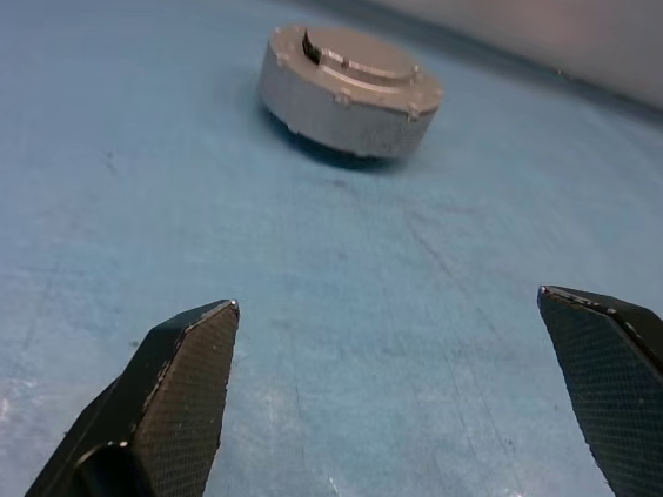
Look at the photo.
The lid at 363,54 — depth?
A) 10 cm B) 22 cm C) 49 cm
B
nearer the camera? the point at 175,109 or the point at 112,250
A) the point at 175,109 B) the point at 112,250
B
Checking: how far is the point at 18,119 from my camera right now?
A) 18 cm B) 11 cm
A
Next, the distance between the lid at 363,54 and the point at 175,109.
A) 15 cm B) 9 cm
B
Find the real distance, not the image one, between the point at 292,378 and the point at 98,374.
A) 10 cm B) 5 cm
B
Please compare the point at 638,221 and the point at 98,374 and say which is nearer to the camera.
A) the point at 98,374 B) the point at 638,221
A
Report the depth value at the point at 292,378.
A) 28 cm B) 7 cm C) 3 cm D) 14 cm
D
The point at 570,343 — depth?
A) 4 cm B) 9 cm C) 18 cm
B
